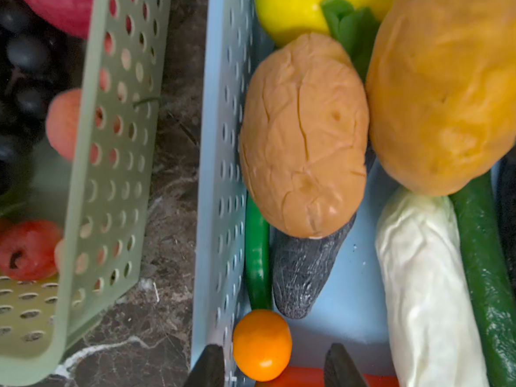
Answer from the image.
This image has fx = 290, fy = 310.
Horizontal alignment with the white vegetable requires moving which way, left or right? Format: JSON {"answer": "right"}
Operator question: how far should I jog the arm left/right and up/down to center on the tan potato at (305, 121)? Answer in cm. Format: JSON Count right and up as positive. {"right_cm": 1.4, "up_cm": 6.0}
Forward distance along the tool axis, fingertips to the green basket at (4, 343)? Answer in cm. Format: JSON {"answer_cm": 2.2}
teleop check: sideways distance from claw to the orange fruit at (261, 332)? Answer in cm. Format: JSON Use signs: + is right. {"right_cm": -0.5}
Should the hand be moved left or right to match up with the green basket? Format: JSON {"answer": "left"}
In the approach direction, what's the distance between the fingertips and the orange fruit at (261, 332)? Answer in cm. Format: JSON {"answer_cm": 4.6}
